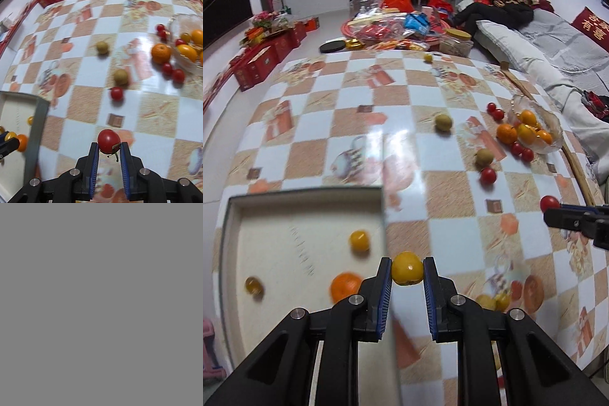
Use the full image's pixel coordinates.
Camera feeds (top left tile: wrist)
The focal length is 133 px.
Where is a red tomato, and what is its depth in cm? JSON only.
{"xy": [108, 140], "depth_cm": 11.2}
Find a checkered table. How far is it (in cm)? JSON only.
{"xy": [161, 106], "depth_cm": 19.4}
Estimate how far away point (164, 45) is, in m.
0.184
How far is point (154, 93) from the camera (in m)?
0.202
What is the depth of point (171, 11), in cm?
22.6
